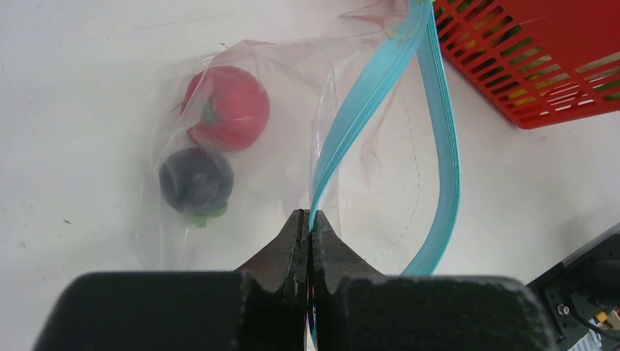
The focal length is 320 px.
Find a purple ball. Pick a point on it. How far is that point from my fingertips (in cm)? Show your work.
Where the fingertips would meet: pixel (311, 218), depth ≈ 14.9 cm
Purple ball: pixel (196, 179), depth ≈ 31.7 cm
Ahead = object depth − fingertip depth = 31.7 − 14.9 = 16.8 cm
Right of the fingertips ≈ -11.7 cm
Down from the fingertips ≈ -1.8 cm
Straight-line distance = √(ahead² + right² + down²) = √(16.8² + (-11.7)² + (-1.8)²) = 20.6 cm
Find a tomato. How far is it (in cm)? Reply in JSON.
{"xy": [226, 107], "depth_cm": 33.6}
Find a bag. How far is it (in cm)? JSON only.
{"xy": [278, 88], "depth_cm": 37.2}
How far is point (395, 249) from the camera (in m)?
0.37
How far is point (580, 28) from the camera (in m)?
0.31
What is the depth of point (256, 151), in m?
0.35
